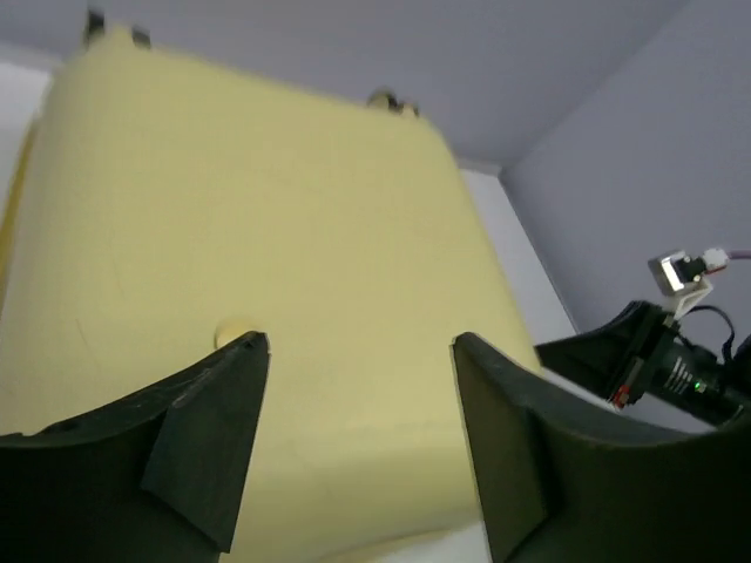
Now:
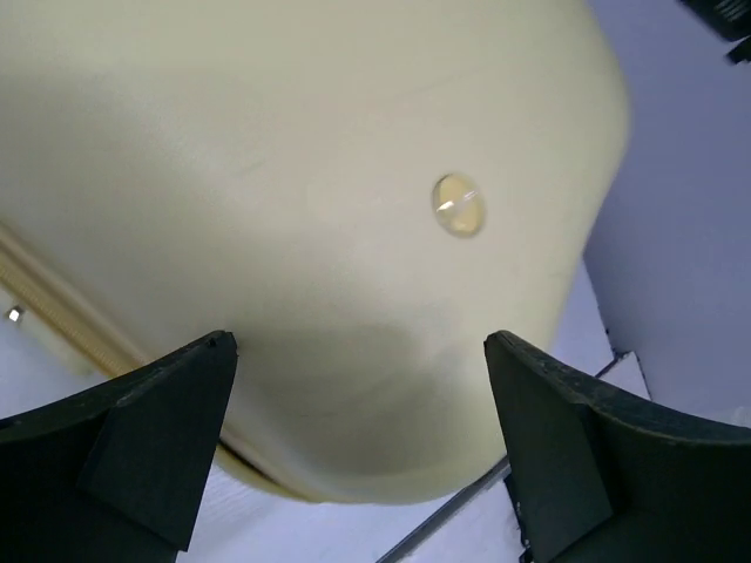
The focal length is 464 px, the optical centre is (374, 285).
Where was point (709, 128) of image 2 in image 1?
[722, 289]
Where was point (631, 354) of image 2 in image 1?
hidden
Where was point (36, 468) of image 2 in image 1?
on the gripper
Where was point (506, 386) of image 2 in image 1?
on the gripper
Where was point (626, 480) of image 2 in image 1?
on the gripper
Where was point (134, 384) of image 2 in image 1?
on the gripper
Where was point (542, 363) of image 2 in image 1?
on the gripper
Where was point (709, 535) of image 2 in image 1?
on the gripper
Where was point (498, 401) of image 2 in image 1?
on the gripper
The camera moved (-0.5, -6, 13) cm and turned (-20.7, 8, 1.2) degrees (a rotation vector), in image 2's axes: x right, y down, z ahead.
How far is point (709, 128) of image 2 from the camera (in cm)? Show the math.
Same point in image 1: (722, 289)
Lens distortion: too large to triangulate
Depth ≈ 60.7 cm
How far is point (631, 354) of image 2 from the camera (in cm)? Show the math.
Same point in image 1: hidden, so can't triangulate
Depth ≈ 73.7 cm
